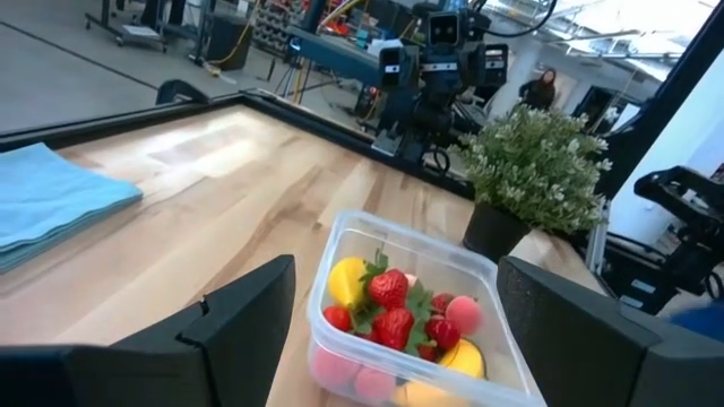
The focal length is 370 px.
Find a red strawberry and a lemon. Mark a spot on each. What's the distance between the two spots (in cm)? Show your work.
Red strawberry: at (386, 289), depth ≈ 29.1 cm
Lemon: at (345, 286), depth ≈ 30.6 cm
Gap across the image ≈ 3.3 cm
Depth gap = 30.6 - 29.1 = 1.5 cm
Straight-line distance = sqrt(gap across the image^2 + depth gap^2) = sqrt(3.3^2 + 1.5^2) = 3.6 cm
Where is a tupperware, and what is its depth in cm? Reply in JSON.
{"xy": [456, 271], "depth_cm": 36.8}
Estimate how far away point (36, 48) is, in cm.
279.3
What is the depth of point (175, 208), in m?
0.379
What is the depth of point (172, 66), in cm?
363.5
